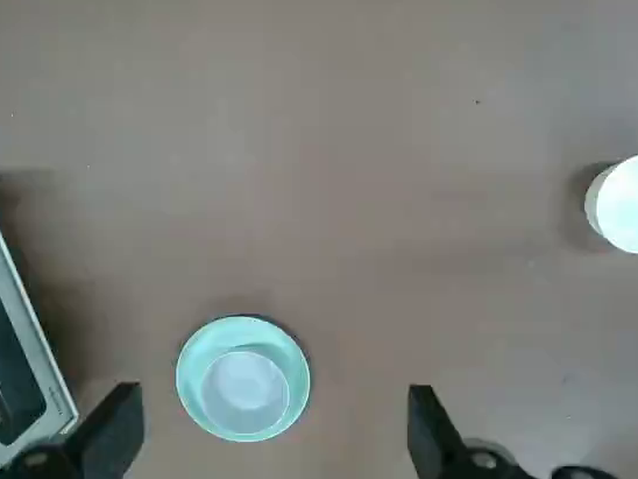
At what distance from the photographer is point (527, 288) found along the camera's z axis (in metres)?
0.613

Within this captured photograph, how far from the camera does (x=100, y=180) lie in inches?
23.35

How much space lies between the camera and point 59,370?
2.004 feet

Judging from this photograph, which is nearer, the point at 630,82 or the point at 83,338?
the point at 630,82

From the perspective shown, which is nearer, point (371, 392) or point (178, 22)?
point (178, 22)

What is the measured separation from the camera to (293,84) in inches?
22.54

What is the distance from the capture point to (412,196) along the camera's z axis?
595 millimetres

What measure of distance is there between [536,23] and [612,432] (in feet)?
1.853

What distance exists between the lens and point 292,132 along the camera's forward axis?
0.582 m

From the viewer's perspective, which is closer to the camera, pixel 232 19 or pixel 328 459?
pixel 232 19

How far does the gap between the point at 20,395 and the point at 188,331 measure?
212mm

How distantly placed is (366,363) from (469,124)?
0.346m

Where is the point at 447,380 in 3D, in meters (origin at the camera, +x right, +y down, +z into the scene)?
(0.180, 0.197, 0.635)

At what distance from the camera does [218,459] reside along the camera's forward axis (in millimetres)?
659

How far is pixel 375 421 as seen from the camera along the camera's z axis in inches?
25.45

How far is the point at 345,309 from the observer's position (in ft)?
2.034

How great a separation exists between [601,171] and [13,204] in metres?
0.781

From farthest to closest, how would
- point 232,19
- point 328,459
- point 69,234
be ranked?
1. point 328,459
2. point 69,234
3. point 232,19

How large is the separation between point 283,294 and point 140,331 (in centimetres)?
21.2

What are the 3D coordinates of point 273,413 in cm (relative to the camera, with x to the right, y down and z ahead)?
(-6.4, 24.3, 62.5)

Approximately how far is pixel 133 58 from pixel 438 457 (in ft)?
1.975

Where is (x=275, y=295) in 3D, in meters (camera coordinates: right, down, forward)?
(-0.060, 0.077, 0.617)

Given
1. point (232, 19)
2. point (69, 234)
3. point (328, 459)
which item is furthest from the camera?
point (328, 459)
